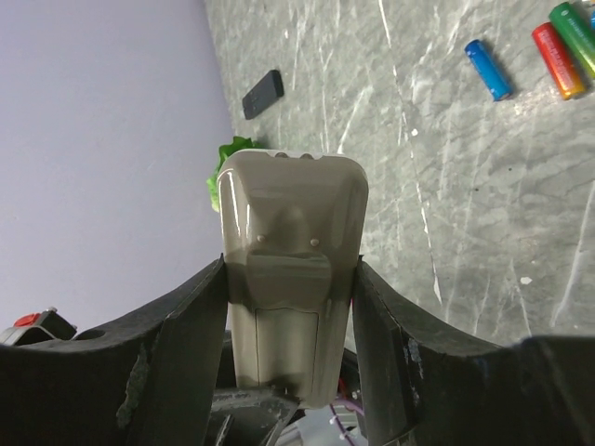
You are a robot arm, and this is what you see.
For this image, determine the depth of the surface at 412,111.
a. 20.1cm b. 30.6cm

b.

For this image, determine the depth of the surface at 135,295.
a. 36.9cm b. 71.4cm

b.

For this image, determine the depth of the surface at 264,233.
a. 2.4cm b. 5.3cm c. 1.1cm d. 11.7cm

d.

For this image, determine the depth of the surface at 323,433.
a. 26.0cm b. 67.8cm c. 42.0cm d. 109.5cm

b.

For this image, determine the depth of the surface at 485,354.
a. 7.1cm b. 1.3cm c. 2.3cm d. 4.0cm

d.

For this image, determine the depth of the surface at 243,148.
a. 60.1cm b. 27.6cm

a.

